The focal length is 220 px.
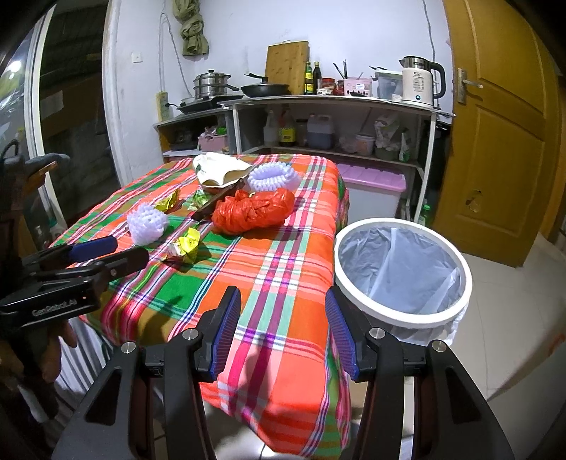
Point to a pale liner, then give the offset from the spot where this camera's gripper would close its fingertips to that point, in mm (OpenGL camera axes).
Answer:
(401, 266), offset (244, -23, -265)

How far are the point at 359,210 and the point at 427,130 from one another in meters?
0.66

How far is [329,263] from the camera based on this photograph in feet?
0.80

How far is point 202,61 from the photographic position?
4.328ft

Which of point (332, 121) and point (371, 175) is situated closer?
point (371, 175)

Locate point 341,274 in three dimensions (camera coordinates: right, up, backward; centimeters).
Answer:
(7.9, -4.8, -27.7)

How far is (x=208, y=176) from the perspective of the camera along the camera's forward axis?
11.60 inches

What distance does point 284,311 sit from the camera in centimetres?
18.3

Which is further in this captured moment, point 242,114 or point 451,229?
point 242,114

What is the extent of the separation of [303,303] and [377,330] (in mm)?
117

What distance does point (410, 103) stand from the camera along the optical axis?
65.8 centimetres

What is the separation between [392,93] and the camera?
823mm

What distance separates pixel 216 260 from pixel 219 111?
110.5 cm

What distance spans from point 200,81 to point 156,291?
1.46 meters

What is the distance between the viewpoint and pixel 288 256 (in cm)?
24.6

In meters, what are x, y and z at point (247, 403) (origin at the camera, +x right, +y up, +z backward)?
(-0.025, -0.124, -0.127)

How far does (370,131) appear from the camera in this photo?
1.17 meters

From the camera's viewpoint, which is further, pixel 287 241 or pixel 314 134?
pixel 314 134
